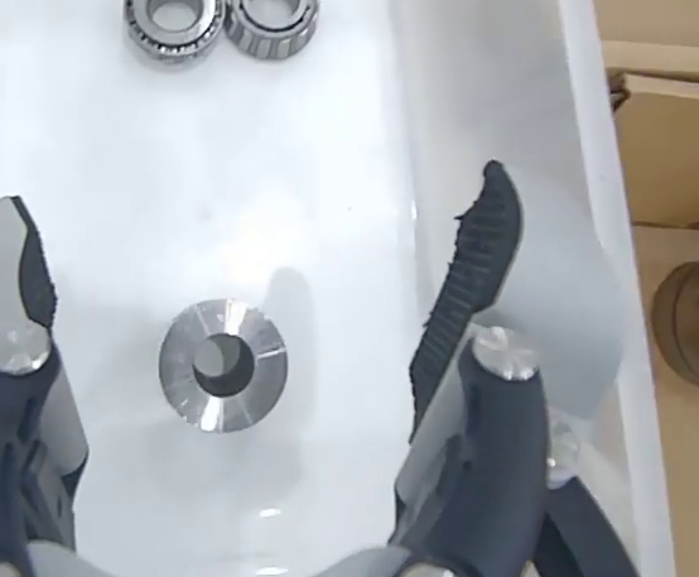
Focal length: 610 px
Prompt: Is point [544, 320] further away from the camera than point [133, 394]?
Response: No

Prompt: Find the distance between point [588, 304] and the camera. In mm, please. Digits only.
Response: 96

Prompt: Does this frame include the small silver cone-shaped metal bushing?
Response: Yes

